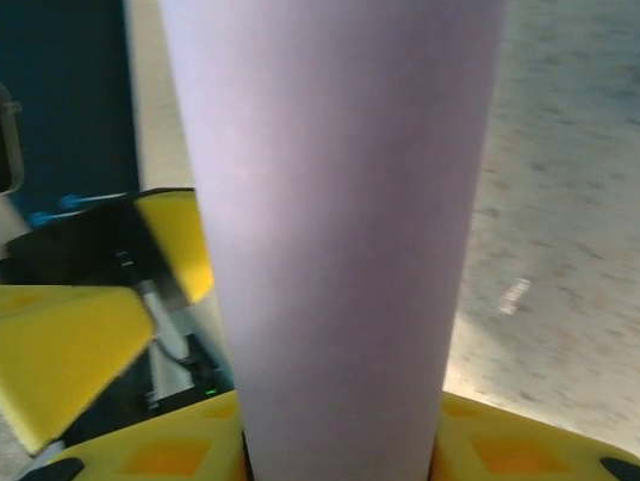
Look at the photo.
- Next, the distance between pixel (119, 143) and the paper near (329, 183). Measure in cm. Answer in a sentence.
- I'd say 66.0 cm.
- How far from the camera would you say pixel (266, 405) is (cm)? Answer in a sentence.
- The depth is 6.1 cm.
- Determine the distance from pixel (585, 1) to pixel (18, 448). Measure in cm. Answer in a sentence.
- That's roughly 19.5 cm.
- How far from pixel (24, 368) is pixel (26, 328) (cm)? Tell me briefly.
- Just about 0.9 cm.
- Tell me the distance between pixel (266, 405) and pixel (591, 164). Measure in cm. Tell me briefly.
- Estimated: 13.4 cm.
